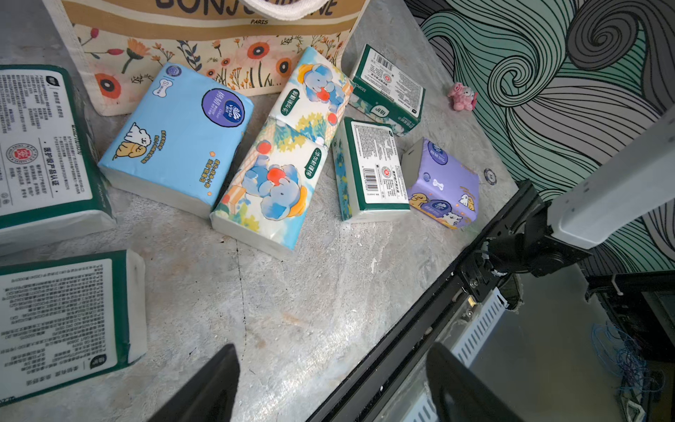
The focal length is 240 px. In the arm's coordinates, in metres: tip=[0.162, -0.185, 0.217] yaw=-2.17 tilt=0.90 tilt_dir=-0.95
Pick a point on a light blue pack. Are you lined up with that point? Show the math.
Light blue pack: pixel (179, 135)
Where the gripper would land, going straight down: (261, 323)
Gap right in the image ≈ -0.108 m
Gap up in the image ≈ 0.173 m
Image right, in the arm's axes = (cos(yaw), sin(yaw)) = (cos(-2.17), sin(-2.17)) = (-0.564, -0.826)
Image up, in the arm's axes = (-sin(yaw), cos(yaw)) = (0.826, -0.564)
Move = gap right × image right + gap up × image up = -0.108 × (-0.564, -0.826) + 0.173 × (0.826, -0.564) = (0.204, -0.008) m
New position = tip + move = (0.162, -0.185) + (0.204, -0.008) = (0.366, -0.193) m
Length of the move = √(0.204² + (-0.008)²) = 0.204 m
Lined up (within 0.02 m)? 0.204 ≥ 0.02, so no
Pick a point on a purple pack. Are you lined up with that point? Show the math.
Purple pack: pixel (443, 183)
Where the gripper would land, going straight down: (261, 323)
Gap right in the image ≈ 0.267 m
Gap up in the image ≈ 0.199 m
Image right, in the arm's axes = (cos(yaw), sin(yaw)) = (cos(-2.17), sin(-2.17)) = (-0.564, -0.826)
Image up, in the arm's axes = (-sin(yaw), cos(yaw)) = (0.826, -0.564)
Move = gap right × image right + gap up × image up = 0.267 × (-0.564, -0.826) + 0.199 × (0.826, -0.564) = (0.014, -0.333) m
New position = tip + move = (0.162, -0.185) + (0.014, -0.333) = (0.176, -0.518) m
Length of the move = √(0.014² + (-0.333)²) = 0.333 m
Lined up (within 0.02 m)? 0.333 ≥ 0.02, so no
